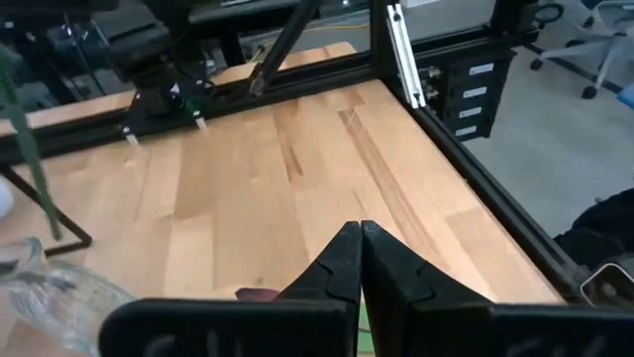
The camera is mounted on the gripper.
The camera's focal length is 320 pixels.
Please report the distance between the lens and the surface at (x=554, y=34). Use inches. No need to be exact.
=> 90
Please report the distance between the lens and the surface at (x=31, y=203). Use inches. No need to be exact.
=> 17
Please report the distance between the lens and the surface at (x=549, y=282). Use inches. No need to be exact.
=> 11
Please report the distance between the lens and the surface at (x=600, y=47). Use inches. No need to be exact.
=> 72
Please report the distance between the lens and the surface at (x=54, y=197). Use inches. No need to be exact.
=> 17
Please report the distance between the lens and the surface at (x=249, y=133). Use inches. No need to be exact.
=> 19
